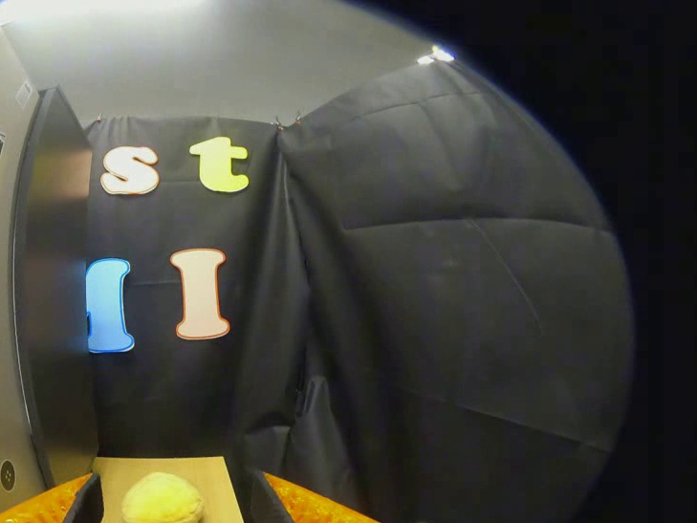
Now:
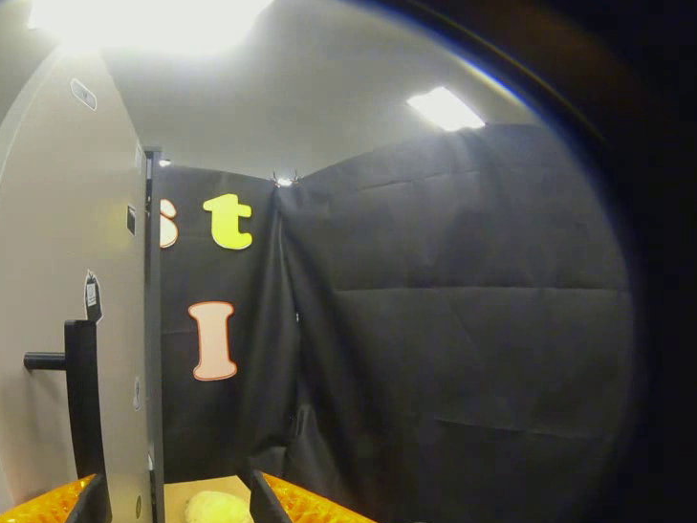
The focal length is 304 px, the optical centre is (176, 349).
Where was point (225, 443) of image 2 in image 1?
[213, 417]
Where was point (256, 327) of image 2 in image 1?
[258, 281]
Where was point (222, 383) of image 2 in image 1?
[211, 345]
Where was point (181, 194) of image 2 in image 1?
[164, 141]
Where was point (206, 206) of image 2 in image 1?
[193, 150]
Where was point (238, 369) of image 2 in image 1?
[232, 328]
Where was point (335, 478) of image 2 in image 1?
[341, 472]
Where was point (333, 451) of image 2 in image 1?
[342, 438]
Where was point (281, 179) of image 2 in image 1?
[284, 122]
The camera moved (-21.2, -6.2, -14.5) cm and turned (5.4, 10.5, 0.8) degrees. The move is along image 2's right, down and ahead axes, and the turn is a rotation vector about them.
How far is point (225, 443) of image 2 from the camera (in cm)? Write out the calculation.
Match in image 1: (213, 417)
Lens distortion: too large to triangulate
Depth by eye ≈ 102.4 cm
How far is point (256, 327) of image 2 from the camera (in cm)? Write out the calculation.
Match in image 1: (258, 281)
Lens distortion: too large to triangulate
Depth by eye ≈ 104.0 cm
